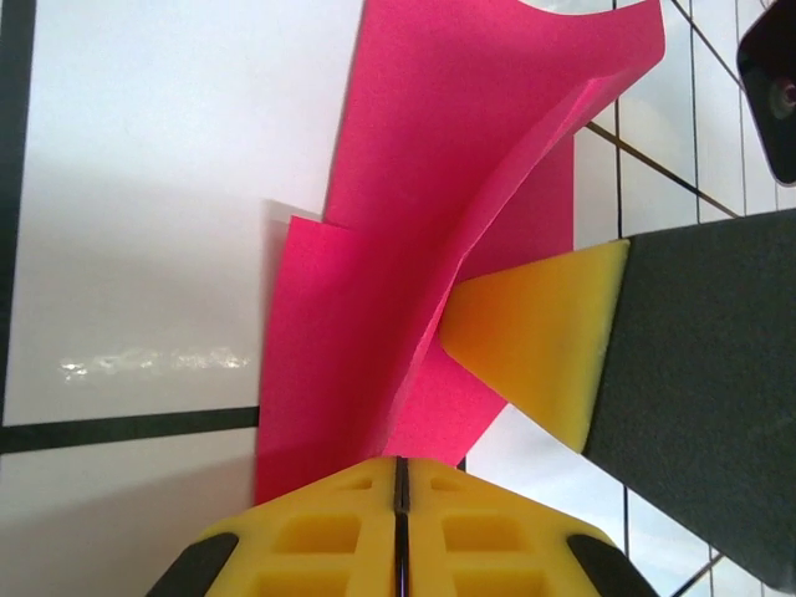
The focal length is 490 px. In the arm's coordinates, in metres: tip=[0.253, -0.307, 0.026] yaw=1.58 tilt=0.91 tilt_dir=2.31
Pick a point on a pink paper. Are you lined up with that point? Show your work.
Pink paper: at (470, 92)
Going straight down, the gripper lands at: (344, 463)
Gap right in the image ~ 0.030 m
Gap up in the image ~ 0.091 m
Image right, in the arm's axes = (cos(yaw), sin(yaw)) = (cos(1.58), sin(1.58)) = (-0.009, 1.000)
Image up, in the arm's axes = (-sin(yaw), cos(yaw)) = (-1.000, -0.009)
Move = gap right * image right + gap up * image up = 0.030 * (-0.009, 1.000) + 0.091 * (-1.000, -0.009) = (-0.091, 0.029) m
Goal = tip + move = (0.253, -0.307) + (-0.091, 0.029) = (0.162, -0.278) m
Distance to move = sqrt((-0.091)**2 + 0.029**2) = 0.096 m
Lined up (within 0.02 m)? 0.096 >= 0.02, so no
